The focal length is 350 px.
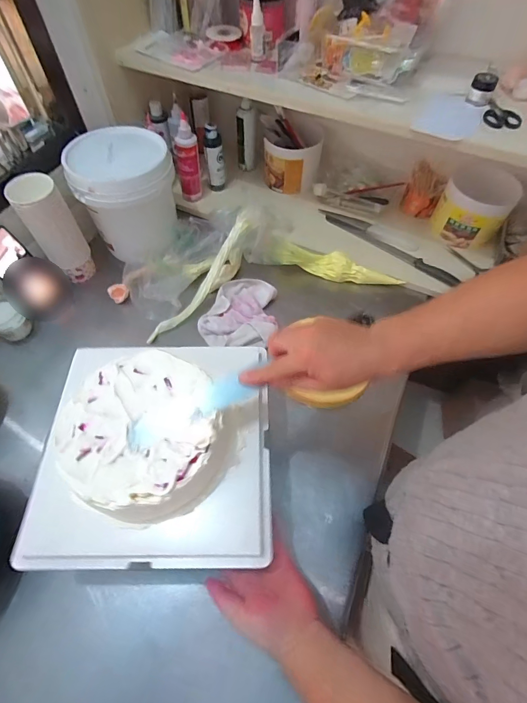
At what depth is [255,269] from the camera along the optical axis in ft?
2.585

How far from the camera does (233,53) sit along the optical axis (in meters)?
0.709

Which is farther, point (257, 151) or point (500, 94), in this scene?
point (257, 151)

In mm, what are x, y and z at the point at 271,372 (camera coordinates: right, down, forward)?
(8, 26, 382)

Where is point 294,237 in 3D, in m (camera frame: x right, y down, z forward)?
(0.071, -0.263, 0.831)

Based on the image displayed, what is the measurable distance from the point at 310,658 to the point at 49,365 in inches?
26.74

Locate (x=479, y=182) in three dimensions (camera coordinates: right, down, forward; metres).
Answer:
(0.480, -0.372, 0.800)

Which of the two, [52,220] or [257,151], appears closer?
[52,220]

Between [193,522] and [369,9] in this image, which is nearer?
[193,522]

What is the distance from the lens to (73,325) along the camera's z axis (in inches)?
30.44

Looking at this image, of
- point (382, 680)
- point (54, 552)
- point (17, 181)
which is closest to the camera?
point (382, 680)

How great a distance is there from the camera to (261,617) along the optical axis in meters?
0.352

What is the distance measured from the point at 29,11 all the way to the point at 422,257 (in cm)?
84.8

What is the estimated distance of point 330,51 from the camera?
2.236ft

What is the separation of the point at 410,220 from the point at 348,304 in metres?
0.285

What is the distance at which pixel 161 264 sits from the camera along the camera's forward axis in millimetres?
728

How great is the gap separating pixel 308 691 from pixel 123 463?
27.9cm

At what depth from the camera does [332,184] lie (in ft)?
3.051

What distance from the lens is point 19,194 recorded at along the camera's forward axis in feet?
2.015

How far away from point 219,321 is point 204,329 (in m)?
0.035

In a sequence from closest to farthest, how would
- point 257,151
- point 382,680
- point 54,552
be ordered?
point 382,680, point 54,552, point 257,151

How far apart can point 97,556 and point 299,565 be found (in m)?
0.272

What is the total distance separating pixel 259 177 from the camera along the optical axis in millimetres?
986
